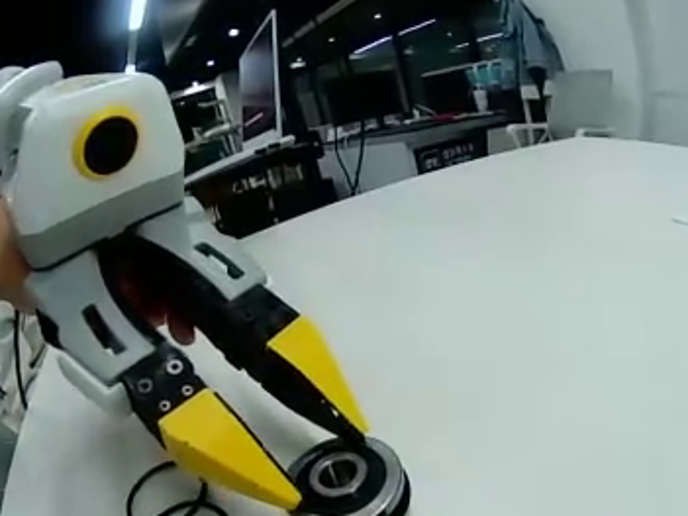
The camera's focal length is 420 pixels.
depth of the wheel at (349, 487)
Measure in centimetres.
11.5 cm
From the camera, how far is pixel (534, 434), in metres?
0.137 m
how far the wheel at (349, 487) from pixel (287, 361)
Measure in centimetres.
4.8 cm
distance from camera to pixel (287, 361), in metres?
0.140 m
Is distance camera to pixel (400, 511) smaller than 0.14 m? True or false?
True
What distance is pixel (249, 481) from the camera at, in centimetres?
10.6 cm
